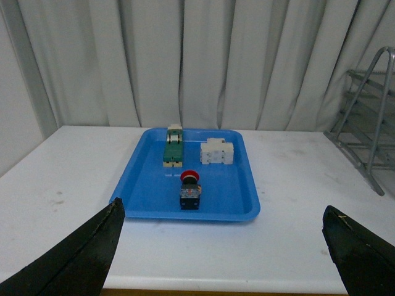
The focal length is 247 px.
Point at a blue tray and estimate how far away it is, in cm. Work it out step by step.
Pixel: (147, 203)
Edges: (124, 172), (252, 176)
Apparent size = √((252 - 124)² + (176 - 172)²) = 128 px
True size ≈ 26.4 cm
Distance = focal length · true size / apparent size = 247 · 26.4 / 128 = 50.9 cm
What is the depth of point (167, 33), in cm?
58.2
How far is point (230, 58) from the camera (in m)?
0.61
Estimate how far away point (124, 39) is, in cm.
59.9
